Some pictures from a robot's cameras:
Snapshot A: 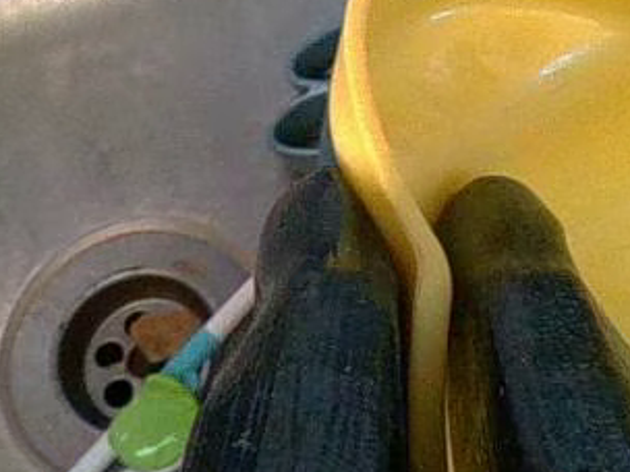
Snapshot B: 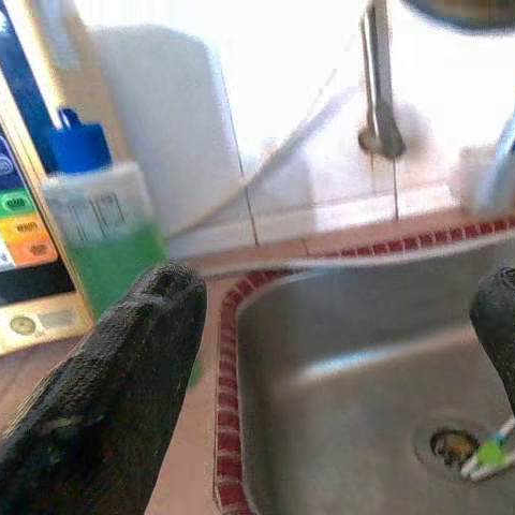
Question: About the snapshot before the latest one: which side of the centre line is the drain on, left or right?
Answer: left

